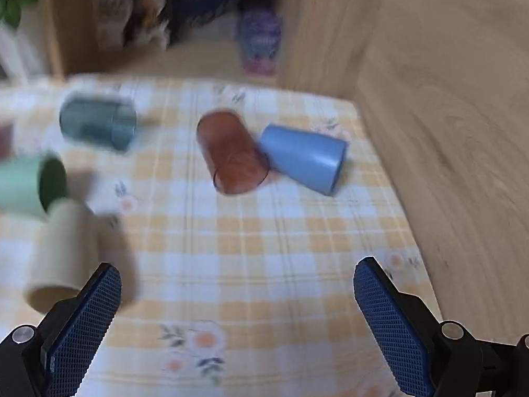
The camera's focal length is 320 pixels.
Let me know the depth of the green cup at 23,185. (in inches)
11.3 inches
Measure longest side of the blue cup at 311,159. (in inches)
4.0 inches
Give the 3D distance separating the beige cup at 67,258 and the green cup at 23,185. (in inches)
4.3 inches
How far into the scene is the beige cup at 67,258, counting from the camera (inches)?
9.6 inches
The blue cup at 311,159 less wide than 5 inches?
yes
